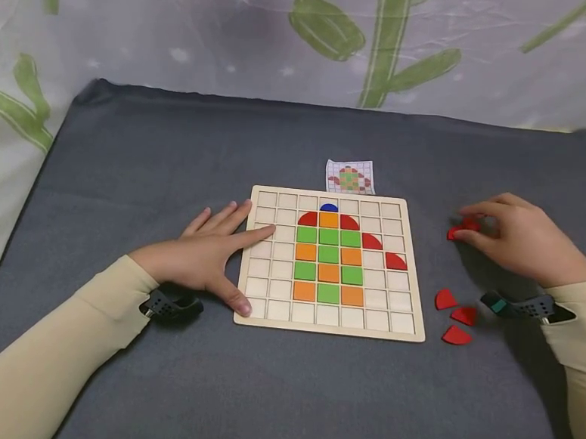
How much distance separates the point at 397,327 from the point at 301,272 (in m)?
0.13

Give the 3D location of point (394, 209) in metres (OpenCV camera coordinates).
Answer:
(0.143, -0.016, 0.546)

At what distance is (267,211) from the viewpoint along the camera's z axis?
0.52m

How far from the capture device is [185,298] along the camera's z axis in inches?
15.70

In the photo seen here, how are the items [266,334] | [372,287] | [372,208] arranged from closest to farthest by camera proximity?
[266,334]
[372,287]
[372,208]

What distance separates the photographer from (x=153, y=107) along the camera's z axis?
1.993ft

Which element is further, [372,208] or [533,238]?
[372,208]

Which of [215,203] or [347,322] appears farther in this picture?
[215,203]

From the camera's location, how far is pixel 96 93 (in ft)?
1.99

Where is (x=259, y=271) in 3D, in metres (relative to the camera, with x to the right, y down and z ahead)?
(-0.043, 0.074, 0.463)

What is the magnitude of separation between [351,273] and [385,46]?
1.121ft

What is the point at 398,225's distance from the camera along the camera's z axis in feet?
1.74

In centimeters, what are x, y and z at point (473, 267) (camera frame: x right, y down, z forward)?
(23.0, 6.9, 49.8)

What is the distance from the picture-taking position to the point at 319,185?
0.55 m

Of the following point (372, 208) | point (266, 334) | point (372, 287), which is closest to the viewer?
point (266, 334)

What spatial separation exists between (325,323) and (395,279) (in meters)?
0.11

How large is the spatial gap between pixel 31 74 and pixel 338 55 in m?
0.42

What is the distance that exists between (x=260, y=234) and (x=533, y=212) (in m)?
0.32

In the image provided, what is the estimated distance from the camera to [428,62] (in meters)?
0.55

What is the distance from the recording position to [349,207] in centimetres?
53.7

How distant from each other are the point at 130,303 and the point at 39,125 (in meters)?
0.33

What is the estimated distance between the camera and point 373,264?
1.602 feet

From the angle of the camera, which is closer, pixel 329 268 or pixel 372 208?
pixel 329 268
